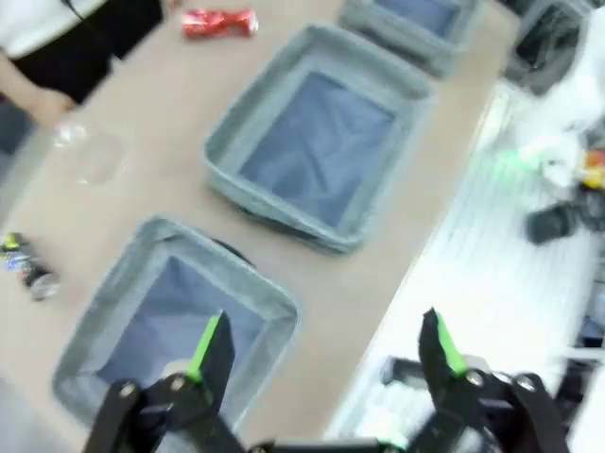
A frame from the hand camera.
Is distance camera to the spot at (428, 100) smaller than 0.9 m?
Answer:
yes
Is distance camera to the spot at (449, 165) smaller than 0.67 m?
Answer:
yes
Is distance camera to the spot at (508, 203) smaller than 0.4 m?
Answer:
no
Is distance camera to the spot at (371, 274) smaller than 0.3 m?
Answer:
no
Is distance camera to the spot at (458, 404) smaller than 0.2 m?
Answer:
yes
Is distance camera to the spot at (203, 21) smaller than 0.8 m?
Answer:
yes
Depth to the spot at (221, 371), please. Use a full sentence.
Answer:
The spot at (221, 371) sits 0.124 m from the camera.
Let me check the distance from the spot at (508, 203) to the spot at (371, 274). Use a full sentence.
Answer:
The real-world distance between the spot at (508, 203) and the spot at (371, 274) is approximately 0.429 m.
